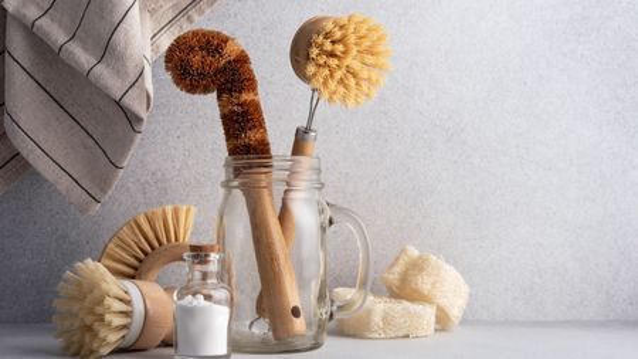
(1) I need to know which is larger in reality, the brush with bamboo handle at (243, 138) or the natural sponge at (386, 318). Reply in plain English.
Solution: The bigger one is the brush with bamboo handle.
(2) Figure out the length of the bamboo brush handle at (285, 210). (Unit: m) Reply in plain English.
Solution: 0.136 m end to end.
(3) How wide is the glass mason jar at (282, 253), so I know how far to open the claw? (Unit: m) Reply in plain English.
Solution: Maybe 0.100 m.
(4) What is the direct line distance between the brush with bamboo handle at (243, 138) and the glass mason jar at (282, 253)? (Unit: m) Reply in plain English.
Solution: I'd say 0.085 m.
